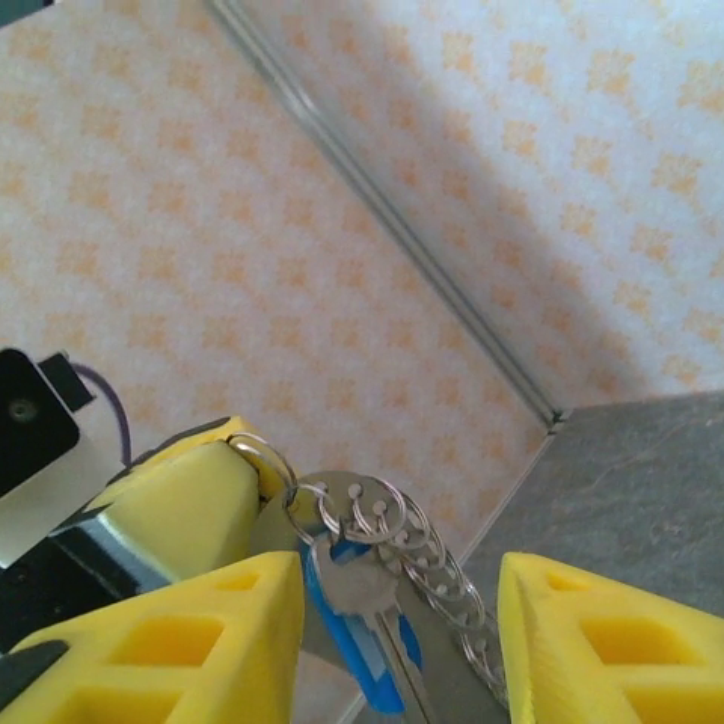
how far in front of the tool tip is the key at x=359, y=587, along the approach
Measure in centimetres.
Answer: About 3.9 centimeters
how far in front of the tool tip is the bright blue plastic tag, along the approach
Measure in centimetres.
Answer: About 3.2 centimeters
Is the key at x=359, y=587 located on the left relative to the gripper in this image? Write 1 for yes and 0 for no.
Answer: 1
What lateral correction lines the TCP up with the bright blue plastic tag? Measure in centimetres.
Answer: Left 1.2 centimeters
